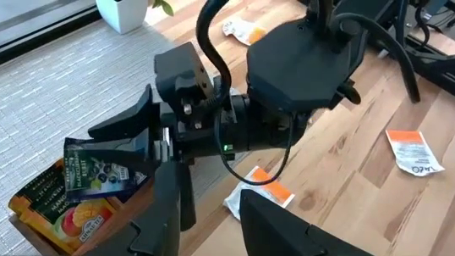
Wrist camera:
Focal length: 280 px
If x were measured rightward from the left edge, which of the wooden tray @ [43, 241] and the image centre would have the higher x, the object or the centre?
the centre
With a gradient filter shading the lower part of the frame, which of the dark sachet @ [106, 170] or the tray stand orange sachets @ [63, 211] receives heavier shading?
the tray stand orange sachets
After spinning the image a half circle, would the tray stand orange sachets @ [63, 211] lie left or right of centre?
right
Which way, left or right, would I slide the gripper in a photo edit to move it toward the tray stand orange sachets @ [63, 211]?
left
